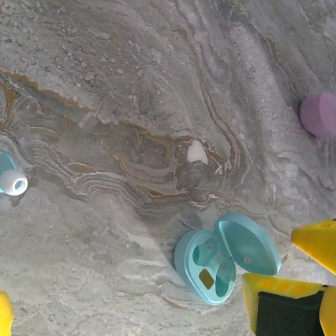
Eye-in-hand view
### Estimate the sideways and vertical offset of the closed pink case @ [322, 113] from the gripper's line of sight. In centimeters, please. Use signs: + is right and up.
15.9, 0.7

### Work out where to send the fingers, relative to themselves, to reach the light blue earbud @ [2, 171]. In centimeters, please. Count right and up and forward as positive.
-7.5, 1.8, 6.3

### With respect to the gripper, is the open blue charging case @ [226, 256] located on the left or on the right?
right

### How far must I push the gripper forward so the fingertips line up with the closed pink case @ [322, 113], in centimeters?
24.5

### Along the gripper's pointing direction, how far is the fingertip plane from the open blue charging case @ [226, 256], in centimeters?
11.6

